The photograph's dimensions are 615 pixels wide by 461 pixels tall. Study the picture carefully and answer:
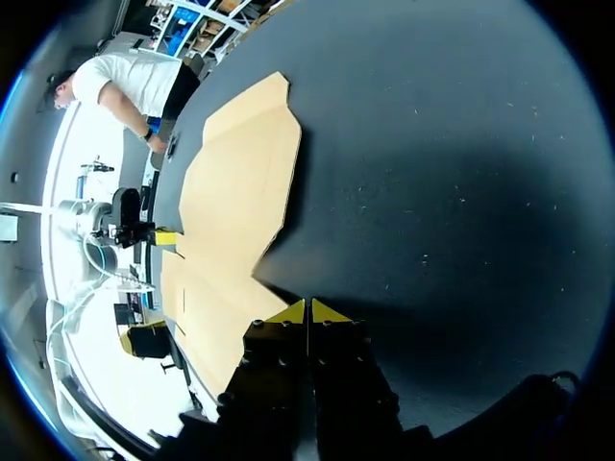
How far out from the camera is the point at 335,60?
0.110 m

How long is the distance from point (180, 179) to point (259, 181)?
297mm

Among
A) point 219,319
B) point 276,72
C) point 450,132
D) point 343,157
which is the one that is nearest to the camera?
point 450,132

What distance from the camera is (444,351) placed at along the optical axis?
2.41 inches

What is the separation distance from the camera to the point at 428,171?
0.074 m

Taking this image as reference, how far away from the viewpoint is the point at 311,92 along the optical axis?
122 mm

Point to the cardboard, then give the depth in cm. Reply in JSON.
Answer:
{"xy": [234, 191], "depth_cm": 16.9}

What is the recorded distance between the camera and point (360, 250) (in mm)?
93

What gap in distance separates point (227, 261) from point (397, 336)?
14.8 cm

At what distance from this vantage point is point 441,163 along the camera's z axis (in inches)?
2.76

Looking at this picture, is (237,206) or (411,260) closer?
(411,260)

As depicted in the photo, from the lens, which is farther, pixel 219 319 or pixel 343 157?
pixel 219 319

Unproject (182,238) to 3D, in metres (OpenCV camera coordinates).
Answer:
(-0.201, 0.012, 0.273)

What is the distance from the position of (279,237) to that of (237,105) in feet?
0.571

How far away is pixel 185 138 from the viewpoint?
364 millimetres

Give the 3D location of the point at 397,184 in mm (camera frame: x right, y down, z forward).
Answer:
(39, -21, 83)

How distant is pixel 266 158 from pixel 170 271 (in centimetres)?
29.0

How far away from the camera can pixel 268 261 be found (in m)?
0.133
